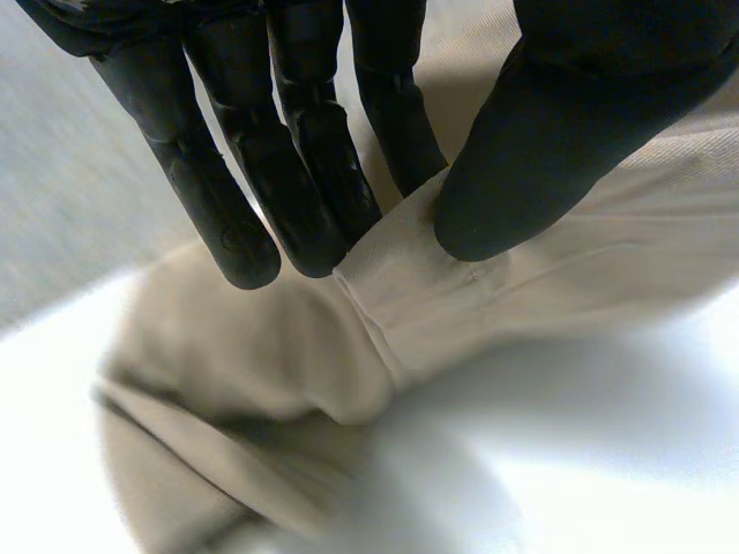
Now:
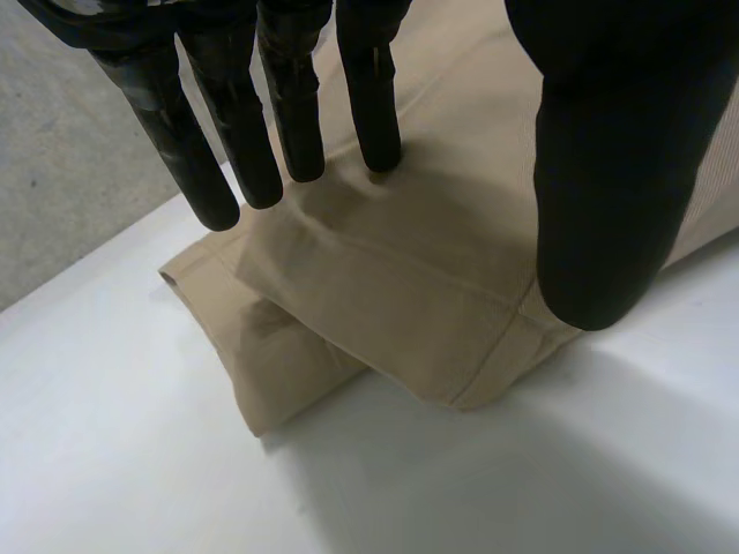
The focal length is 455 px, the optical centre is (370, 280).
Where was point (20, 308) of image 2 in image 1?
[33, 327]
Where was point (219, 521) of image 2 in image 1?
out of view
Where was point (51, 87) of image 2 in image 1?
[90, 124]
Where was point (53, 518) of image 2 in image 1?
out of view
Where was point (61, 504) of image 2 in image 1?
out of view
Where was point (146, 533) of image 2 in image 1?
out of view
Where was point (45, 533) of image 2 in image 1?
out of view
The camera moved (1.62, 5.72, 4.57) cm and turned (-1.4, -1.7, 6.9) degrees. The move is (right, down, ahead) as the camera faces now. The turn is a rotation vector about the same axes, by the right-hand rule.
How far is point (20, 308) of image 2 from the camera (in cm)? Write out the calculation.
Same point in image 1: (33, 327)
Lens distortion: small
Without the rotation = (33, 327) rotated by (1.4, 1.7, -6.9) degrees = (62, 353)
Disparity in y = 353 - 308 = 45 px
Pixels from centre = 353 - 280 = 73 px
Depth = (focal length * move down - pixels from centre * move ahead) / disparity = (455 * 5.72 - 73 * 4.57) / 45 = (2602.6 - 333.61) / 45 = 2268.99 / 45 = 50.4 cm
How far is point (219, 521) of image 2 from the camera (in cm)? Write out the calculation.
Same point in image 1: out of view, so can't triangulate
Depth: about 14.0 cm
